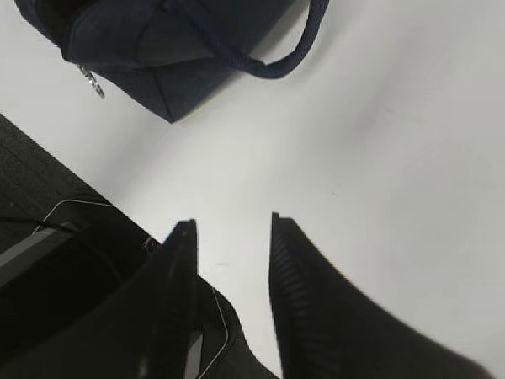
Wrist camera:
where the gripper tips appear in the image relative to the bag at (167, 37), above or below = below
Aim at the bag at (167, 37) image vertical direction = up
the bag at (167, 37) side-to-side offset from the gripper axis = left: 37 mm
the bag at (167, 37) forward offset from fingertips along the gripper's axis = 164 mm
